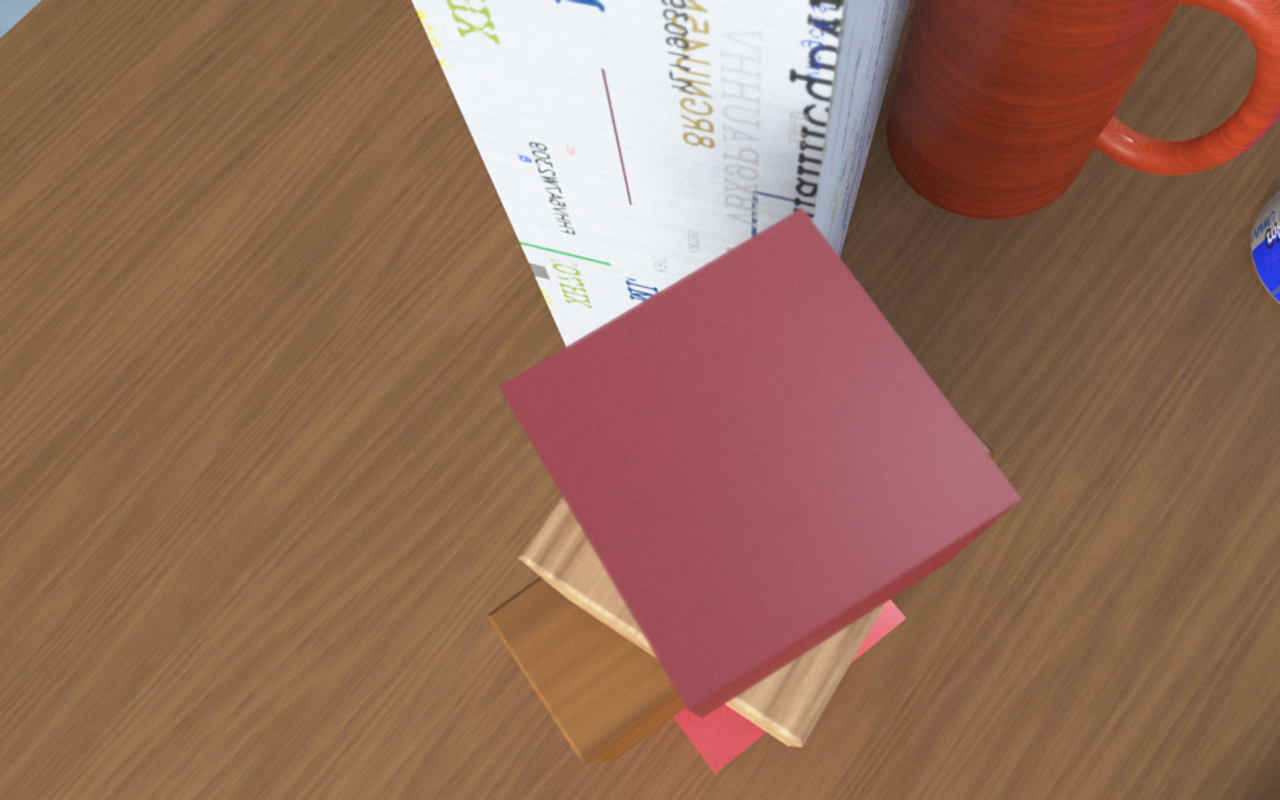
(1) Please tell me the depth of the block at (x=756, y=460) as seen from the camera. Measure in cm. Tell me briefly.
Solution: 10.7 centimetres or so.
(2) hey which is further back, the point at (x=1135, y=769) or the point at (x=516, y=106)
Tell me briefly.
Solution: the point at (x=1135, y=769)
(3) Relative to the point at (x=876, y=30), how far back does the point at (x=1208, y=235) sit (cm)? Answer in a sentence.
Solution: I'd say 13.5 centimetres.
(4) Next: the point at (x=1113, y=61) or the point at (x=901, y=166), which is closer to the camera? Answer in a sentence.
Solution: It looks like the point at (x=1113, y=61) is nearer.
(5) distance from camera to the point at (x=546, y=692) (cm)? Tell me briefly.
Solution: Roughly 18.5 centimetres.
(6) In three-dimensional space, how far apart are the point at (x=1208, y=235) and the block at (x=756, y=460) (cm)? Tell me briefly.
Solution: Best guess: 28.5 centimetres.
